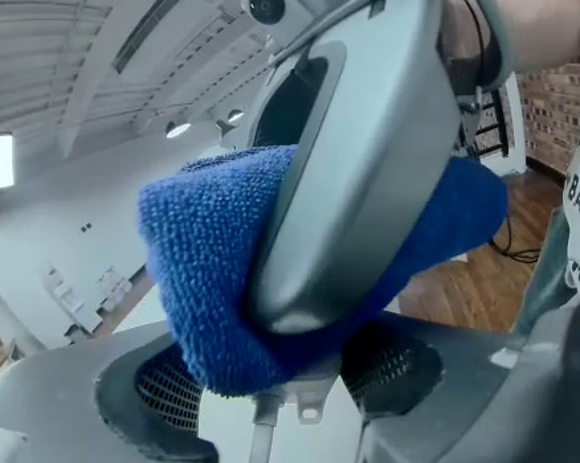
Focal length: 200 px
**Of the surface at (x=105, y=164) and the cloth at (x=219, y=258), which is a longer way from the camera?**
surface at (x=105, y=164)

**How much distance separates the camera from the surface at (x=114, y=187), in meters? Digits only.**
2.84

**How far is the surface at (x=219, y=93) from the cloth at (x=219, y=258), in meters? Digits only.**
5.00

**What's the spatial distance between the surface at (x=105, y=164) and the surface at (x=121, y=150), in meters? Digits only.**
0.48

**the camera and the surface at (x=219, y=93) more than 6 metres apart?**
no

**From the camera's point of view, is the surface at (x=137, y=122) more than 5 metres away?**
no

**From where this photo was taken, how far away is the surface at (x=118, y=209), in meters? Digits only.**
2.90

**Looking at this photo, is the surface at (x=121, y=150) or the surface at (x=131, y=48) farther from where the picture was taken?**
surface at (x=121, y=150)

